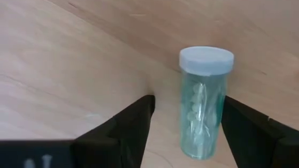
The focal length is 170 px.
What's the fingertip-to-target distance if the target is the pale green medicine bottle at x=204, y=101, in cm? 1.4
